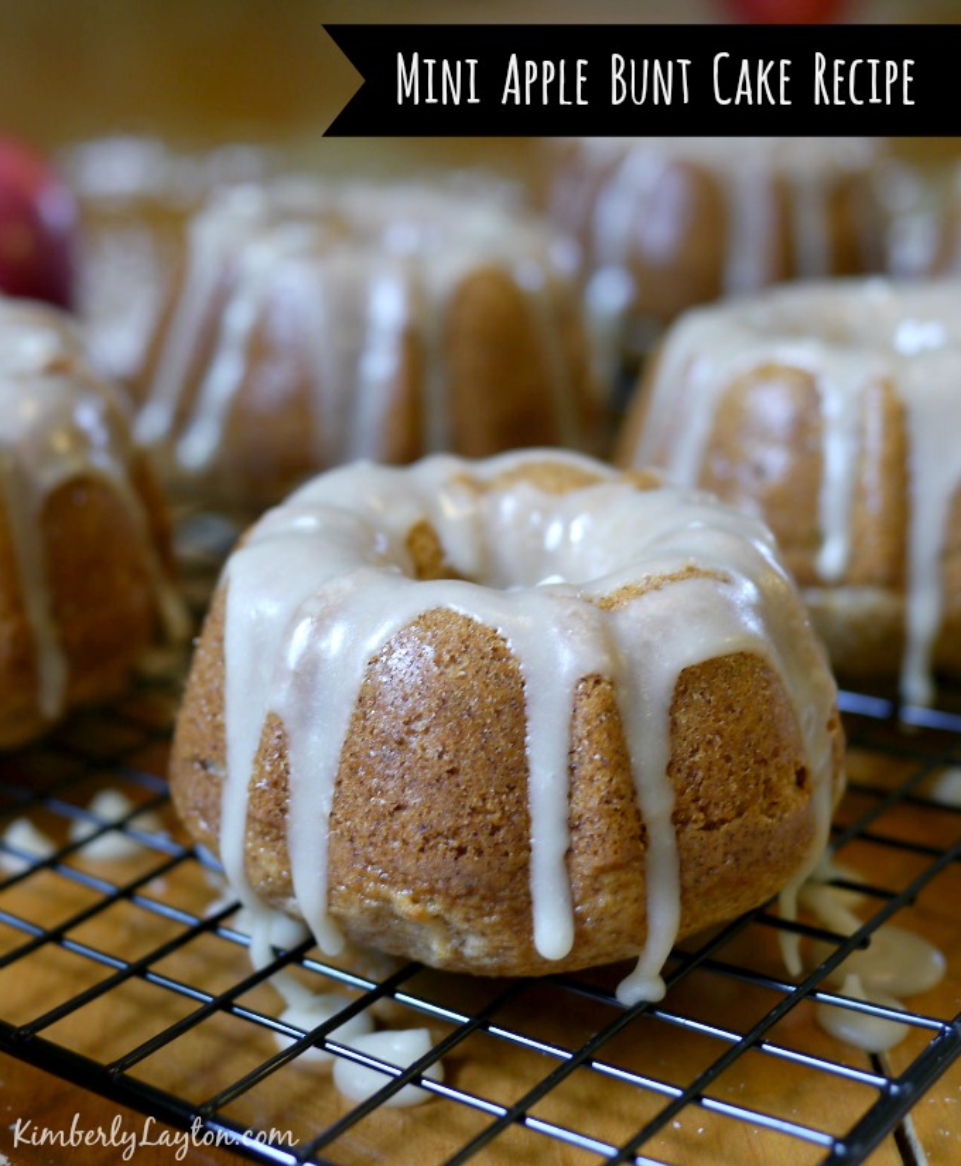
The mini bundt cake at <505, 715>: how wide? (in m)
Around 0.098 meters.
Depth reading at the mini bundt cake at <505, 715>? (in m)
Around 0.347 meters.
